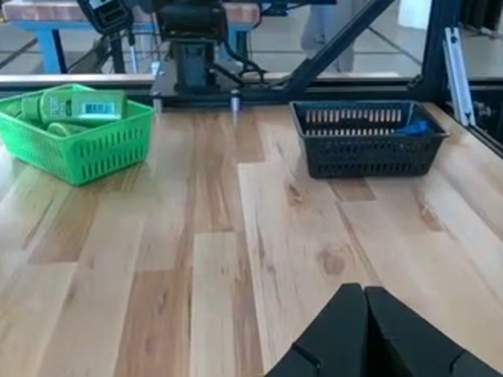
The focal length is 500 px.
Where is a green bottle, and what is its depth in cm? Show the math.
Position in the image: (63, 104)
Opposite edges: (22, 107), (124, 107)
Size in pixels = 124 − 22 = 102 px
Actual size ≈ 10.4 cm
Depth = focal length × actual size ÷ size in pixels = 500 × 10.4 ÷ 102 = 51.0 cm
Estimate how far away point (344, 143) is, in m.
0.50
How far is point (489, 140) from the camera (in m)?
0.66
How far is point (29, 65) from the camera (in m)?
4.01
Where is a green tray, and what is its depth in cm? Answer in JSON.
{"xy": [85, 157], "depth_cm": 48.5}
